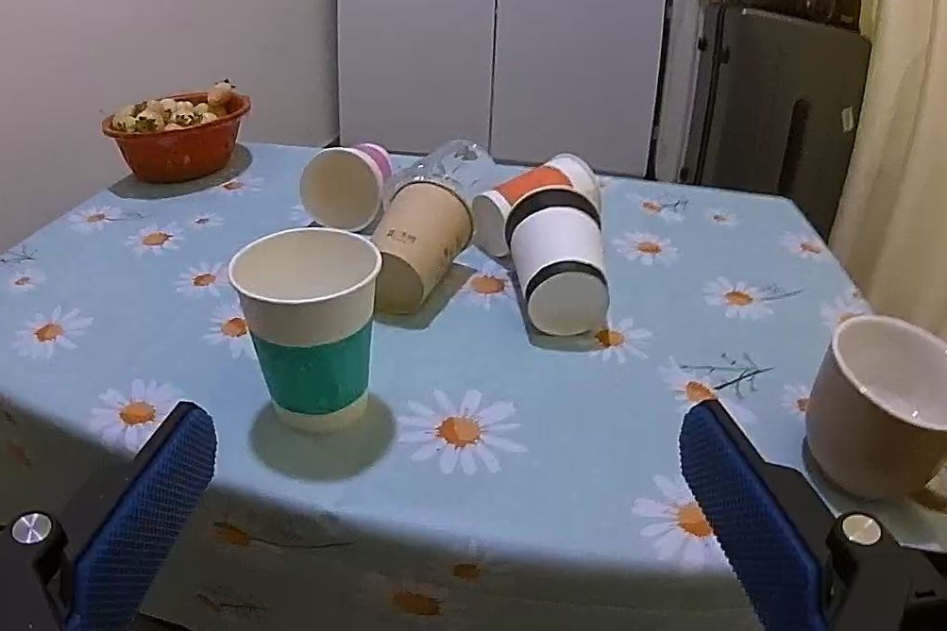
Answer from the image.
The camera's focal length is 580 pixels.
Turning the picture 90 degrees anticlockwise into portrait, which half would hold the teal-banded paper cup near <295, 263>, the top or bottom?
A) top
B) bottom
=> B
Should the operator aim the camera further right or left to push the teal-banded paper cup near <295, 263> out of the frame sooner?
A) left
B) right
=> B
